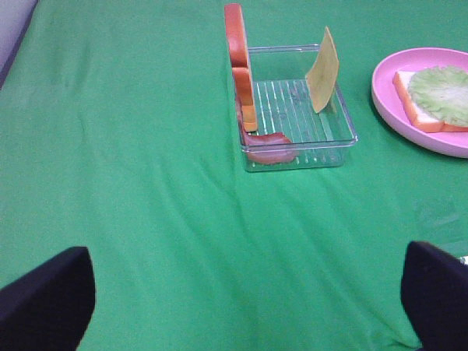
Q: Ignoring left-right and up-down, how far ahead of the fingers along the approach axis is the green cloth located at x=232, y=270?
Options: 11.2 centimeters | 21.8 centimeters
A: 21.8 centimeters
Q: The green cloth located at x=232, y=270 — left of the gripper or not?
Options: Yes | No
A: Yes
